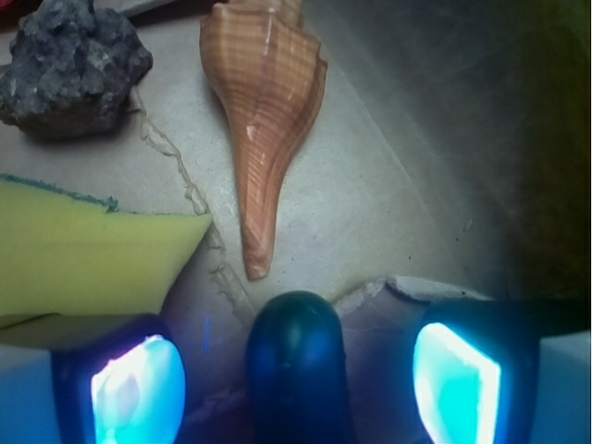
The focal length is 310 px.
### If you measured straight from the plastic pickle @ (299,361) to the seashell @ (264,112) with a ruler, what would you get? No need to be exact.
56 mm

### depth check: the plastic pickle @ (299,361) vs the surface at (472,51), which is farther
the surface at (472,51)

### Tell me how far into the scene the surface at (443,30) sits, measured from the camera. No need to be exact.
86 mm

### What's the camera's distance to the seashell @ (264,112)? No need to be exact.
73 mm

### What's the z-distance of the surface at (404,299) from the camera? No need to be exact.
91 mm

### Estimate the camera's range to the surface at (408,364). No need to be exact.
90 mm

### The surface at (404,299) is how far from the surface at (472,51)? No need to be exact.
76 mm

